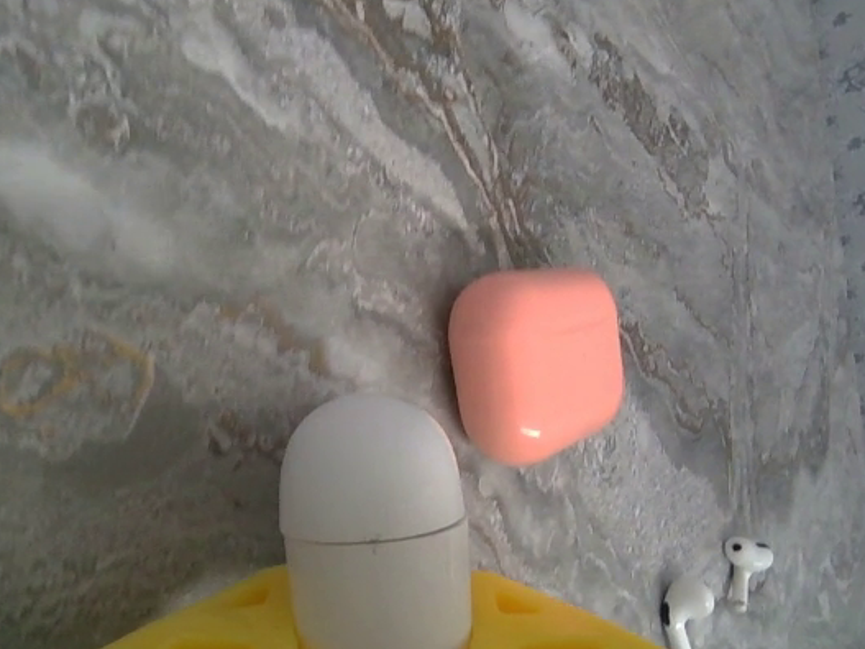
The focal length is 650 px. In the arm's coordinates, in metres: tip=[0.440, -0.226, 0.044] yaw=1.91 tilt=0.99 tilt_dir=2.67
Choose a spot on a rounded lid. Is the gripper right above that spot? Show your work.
Rounded lid: at (371, 475)
Spot straight below the gripper: (264, 587)
Error right in the picture: about -0.018 m (measured in the arm's xy plane; from this camera angle, the point appears right of the landing spot)
Error up in the picture: about 0.019 m
Picture right, in the arm's axes = (cos(yaw), sin(yaw)) = (cos(1.91), sin(1.91)) = (-0.333, 0.943)
Picture up, in the arm's axes = (-sin(yaw), cos(yaw)) = (-0.943, -0.333)
Move = error right * picture right + error up * picture up = -0.018 * (-0.333, 0.943) + 0.019 * (-0.943, -0.333) = (-0.012, -0.023) m
Target = tip + move = (0.440, -0.226) + (-0.012, -0.023) = (0.428, -0.249) m
Length of the move = sqrt((-0.012)^2 + (-0.023)^2) = 0.026 m
Lined up (within 0.02 m)? 0.026 >= 0.02, so no
